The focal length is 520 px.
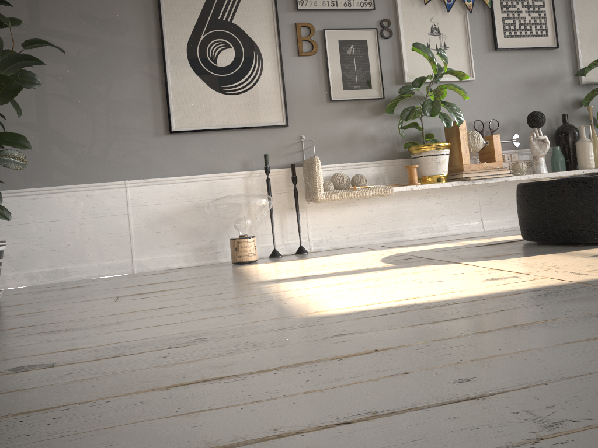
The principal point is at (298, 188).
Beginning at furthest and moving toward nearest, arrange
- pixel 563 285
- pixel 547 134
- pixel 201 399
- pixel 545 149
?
pixel 547 134, pixel 545 149, pixel 563 285, pixel 201 399

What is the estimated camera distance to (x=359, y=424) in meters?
0.77

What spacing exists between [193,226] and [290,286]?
57.9 inches

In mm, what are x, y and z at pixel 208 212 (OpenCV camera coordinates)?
(-555, 147, 3176)

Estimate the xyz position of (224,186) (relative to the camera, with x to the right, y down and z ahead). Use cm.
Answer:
(-51, -1, 350)

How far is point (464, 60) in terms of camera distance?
3.97 meters

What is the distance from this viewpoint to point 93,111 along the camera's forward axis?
10.9 feet

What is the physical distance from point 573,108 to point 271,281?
320 centimetres

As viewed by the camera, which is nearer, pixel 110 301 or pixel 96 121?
pixel 110 301

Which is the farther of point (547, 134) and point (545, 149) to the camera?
point (547, 134)

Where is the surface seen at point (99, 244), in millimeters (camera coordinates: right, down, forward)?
(-1272, 357, 3296)

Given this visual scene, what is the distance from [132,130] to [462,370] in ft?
9.47

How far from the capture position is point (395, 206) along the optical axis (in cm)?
379

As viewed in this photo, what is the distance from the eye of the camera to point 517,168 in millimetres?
3771

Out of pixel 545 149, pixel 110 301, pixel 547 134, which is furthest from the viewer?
pixel 547 134

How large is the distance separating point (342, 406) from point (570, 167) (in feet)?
12.4

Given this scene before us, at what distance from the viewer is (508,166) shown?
393cm

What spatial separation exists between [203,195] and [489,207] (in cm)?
217

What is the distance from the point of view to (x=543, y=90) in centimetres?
415

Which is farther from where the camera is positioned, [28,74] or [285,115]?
[285,115]

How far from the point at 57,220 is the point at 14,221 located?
9.7 inches

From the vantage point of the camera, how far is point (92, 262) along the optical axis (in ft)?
10.8

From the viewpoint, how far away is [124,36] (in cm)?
340
